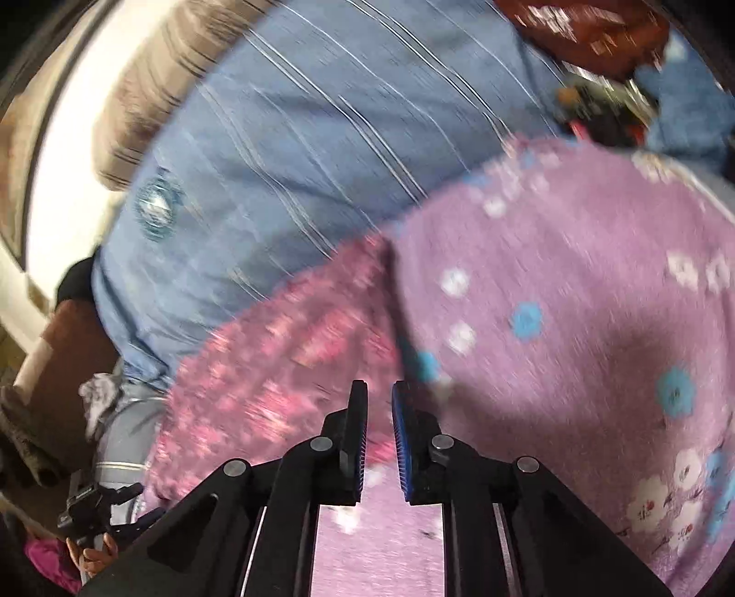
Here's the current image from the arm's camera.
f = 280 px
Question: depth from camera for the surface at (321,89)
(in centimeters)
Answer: 30.8 cm from the camera.

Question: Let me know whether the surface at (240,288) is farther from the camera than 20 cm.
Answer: Yes

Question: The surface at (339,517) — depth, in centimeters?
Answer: I'd estimate 15.2 cm.

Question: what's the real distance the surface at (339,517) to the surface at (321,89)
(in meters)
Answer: Close to 0.484 m.

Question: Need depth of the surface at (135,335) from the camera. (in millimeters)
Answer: It's about 572 mm away.

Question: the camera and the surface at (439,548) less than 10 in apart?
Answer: Yes

